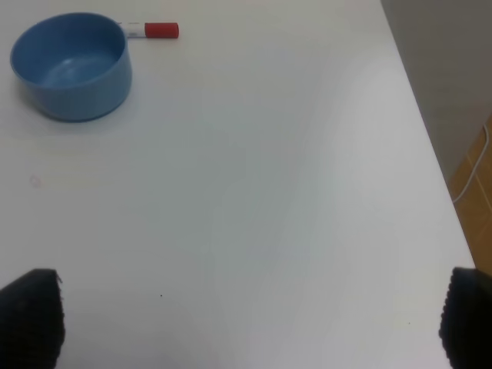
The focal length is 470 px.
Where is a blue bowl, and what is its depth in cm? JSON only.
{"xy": [71, 59], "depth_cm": 53.4}
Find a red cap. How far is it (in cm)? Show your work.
Position in the image: (154, 30)
Edge pixels: (144, 30), (178, 30)
Span in pixels = 178 − 144 = 34 px
Real span ≈ 4.0 cm
Distance from the camera = focal length × real span / span in pixels = 470 × 4.0 / 34 = 55.3 cm
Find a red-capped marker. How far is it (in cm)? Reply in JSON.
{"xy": [134, 30], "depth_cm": 56.5}
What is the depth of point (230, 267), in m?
0.400
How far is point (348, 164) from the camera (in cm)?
46.6
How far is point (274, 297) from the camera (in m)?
0.384
